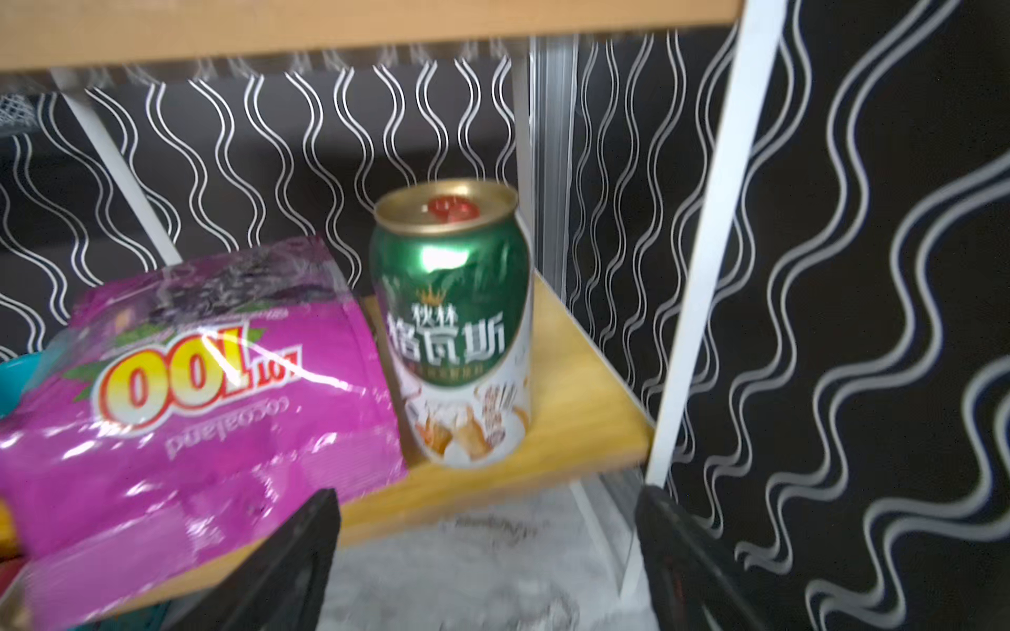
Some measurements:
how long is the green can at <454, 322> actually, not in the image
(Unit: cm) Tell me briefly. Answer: Estimated 12.0 cm.
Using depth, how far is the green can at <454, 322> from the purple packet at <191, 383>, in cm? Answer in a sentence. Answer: It comes to 11.2 cm.
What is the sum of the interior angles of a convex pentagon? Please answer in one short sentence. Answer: The interior angles of a convex pentagon sum to 540 degrees.
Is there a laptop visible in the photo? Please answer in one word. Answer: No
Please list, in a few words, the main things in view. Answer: Drink can, candy packet, shelf, patterned backdrop, gripper fingers
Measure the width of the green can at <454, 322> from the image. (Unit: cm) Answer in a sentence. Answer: That'd be about 5.7 cm.
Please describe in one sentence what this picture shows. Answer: A green and white drink can stands beside a shiny purple packet on a wooden shelf with a white frame, in front of dark panels with wavy white lines, while dark gripper fingers appear at the bottom edge.
